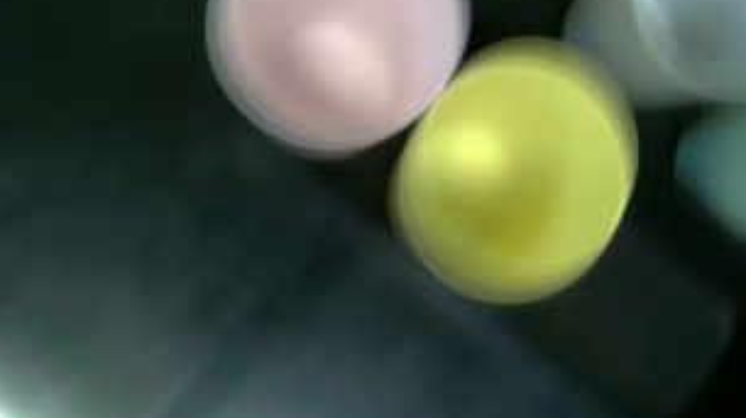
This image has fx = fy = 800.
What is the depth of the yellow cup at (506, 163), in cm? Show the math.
Real span ≈ 7.2 cm
Endpoints: (431, 107), (607, 239)
Apparent span = √((607 - 431)² + (239 - 107)²) = 220 px
Distance from the camera = focal length · real span / apparent span = 800 · 7.2 / 220 = 26.2 cm
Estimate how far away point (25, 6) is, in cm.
30.7
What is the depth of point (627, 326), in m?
0.353
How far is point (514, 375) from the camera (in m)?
0.346
